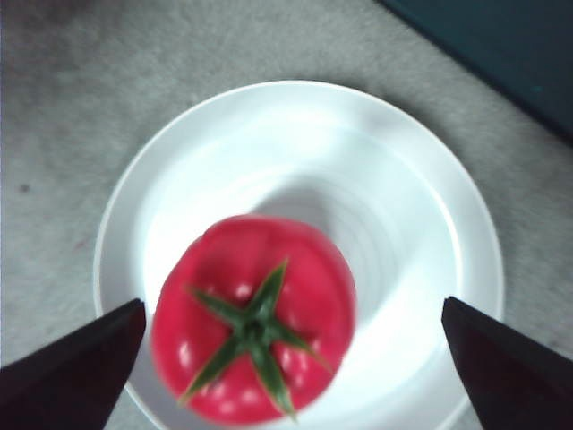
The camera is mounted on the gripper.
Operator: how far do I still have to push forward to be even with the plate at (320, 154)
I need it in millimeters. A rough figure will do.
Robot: 87 millimeters
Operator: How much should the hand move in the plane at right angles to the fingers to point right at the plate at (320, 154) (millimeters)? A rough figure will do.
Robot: 12 millimeters to the right; 29 millimeters up
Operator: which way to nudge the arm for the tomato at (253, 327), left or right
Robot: Left
